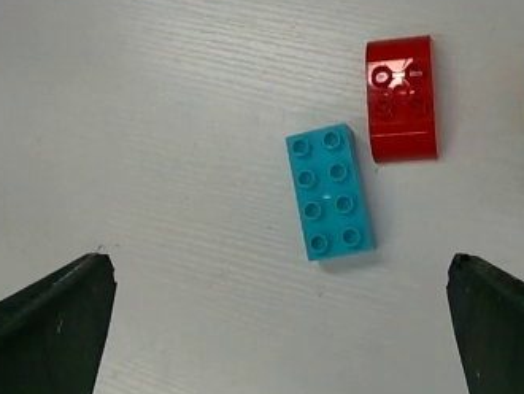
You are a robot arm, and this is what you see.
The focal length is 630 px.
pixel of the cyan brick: (331, 194)
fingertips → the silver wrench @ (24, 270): not found
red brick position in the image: (402, 97)
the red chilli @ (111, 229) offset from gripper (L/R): not found
